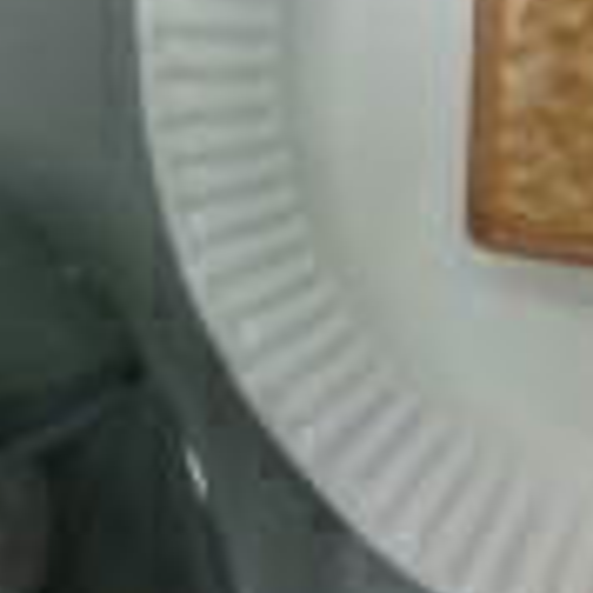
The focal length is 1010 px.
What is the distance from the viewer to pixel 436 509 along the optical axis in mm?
208

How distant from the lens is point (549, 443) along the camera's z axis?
0.200 meters

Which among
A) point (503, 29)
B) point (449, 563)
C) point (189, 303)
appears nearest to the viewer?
point (503, 29)

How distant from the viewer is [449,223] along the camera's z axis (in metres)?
0.204

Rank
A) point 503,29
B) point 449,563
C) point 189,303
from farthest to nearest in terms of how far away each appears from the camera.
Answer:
point 189,303 > point 449,563 > point 503,29

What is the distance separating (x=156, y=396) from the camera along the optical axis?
267 millimetres

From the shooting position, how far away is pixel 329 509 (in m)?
0.243

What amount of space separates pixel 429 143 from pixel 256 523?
0.363 ft

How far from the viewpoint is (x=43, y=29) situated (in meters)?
0.264

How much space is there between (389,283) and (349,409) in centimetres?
2.8

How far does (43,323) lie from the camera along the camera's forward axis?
271mm

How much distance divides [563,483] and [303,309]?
64mm

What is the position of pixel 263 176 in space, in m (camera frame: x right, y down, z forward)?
(-0.007, -0.026, 0.216)

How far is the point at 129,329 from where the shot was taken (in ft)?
0.873

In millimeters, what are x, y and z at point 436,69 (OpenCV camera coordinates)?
(28, -45, 201)

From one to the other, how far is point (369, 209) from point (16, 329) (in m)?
0.114

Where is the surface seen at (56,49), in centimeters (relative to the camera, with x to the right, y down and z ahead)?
(-6.1, -6.3, 26.2)

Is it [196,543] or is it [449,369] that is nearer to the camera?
[449,369]

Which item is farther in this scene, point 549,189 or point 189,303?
point 189,303

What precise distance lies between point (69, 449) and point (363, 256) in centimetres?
12.1

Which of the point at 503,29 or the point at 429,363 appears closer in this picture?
the point at 503,29

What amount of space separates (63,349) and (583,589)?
145 millimetres

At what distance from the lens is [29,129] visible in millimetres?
272
